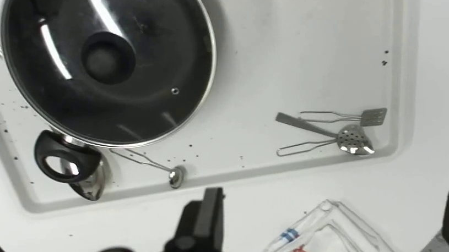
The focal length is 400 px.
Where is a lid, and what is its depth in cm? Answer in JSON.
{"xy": [162, 29], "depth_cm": 55.8}
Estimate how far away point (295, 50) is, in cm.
59.0
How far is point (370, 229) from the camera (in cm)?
69.0
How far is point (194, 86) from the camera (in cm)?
53.7
